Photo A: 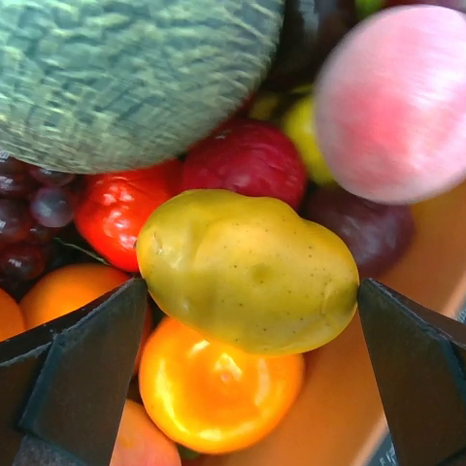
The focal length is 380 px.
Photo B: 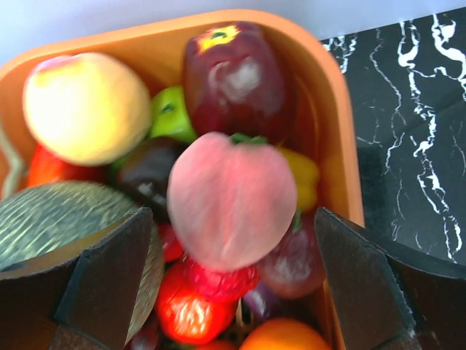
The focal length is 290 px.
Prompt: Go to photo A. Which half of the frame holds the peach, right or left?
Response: right

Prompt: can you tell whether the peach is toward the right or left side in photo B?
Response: left

